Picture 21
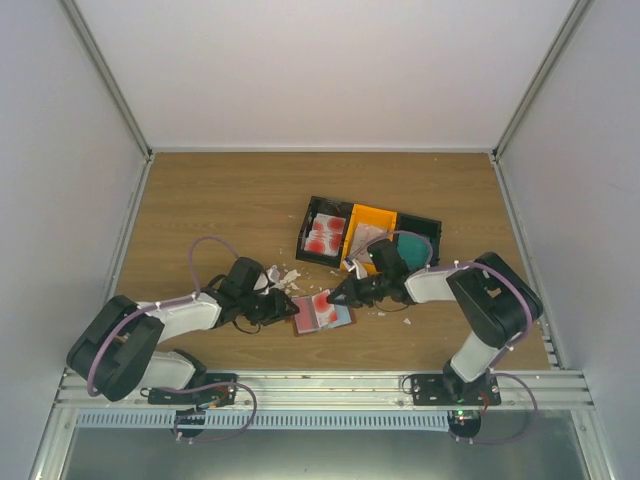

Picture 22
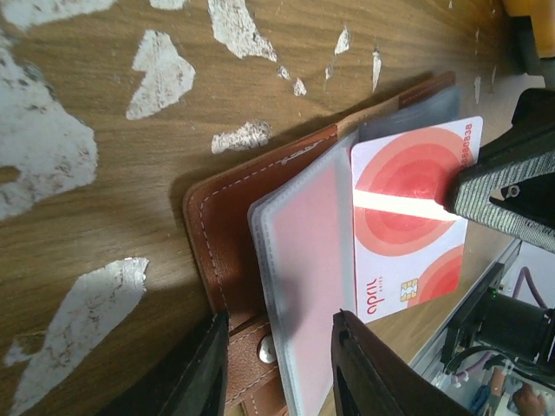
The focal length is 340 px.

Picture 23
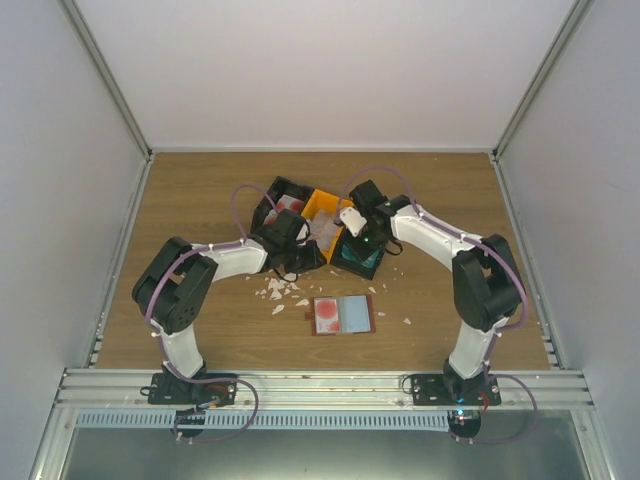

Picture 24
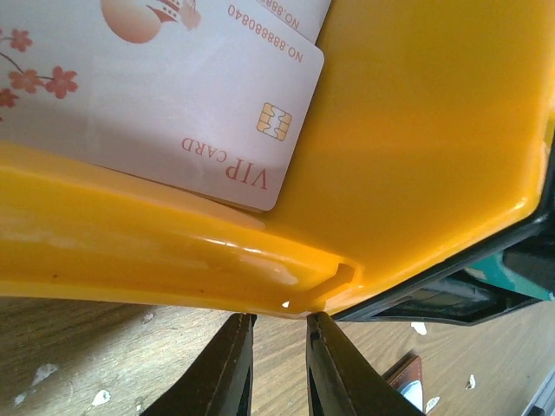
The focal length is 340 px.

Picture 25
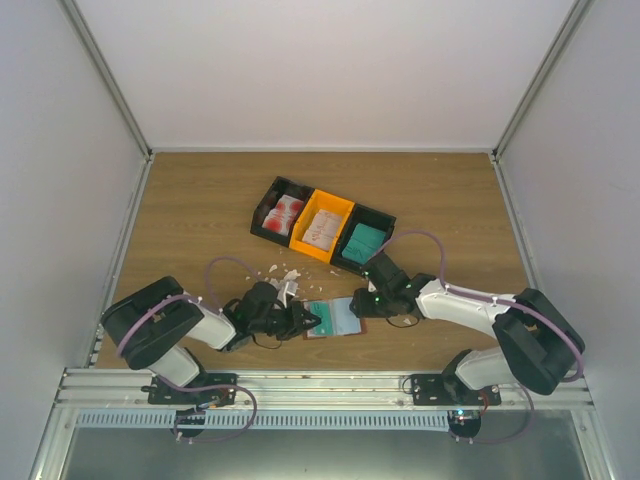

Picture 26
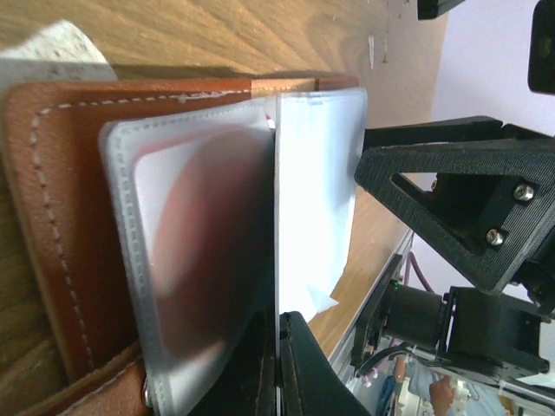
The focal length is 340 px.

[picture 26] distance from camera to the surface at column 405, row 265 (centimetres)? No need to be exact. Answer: 54 centimetres
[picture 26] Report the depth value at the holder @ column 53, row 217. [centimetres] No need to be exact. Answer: 5 centimetres
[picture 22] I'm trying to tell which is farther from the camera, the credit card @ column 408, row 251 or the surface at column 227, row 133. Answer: The credit card @ column 408, row 251
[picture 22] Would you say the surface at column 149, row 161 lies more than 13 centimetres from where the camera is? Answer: No
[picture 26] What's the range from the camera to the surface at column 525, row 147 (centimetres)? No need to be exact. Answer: 13 centimetres
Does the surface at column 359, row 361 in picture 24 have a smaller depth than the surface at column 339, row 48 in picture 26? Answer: Yes
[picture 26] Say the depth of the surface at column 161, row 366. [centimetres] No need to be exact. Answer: 7 centimetres
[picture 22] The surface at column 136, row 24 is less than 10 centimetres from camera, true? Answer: Yes
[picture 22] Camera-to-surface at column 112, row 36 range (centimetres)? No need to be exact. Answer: 6 centimetres
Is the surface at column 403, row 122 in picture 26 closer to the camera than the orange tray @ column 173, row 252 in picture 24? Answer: No
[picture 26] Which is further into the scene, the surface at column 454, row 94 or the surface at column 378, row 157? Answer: The surface at column 454, row 94
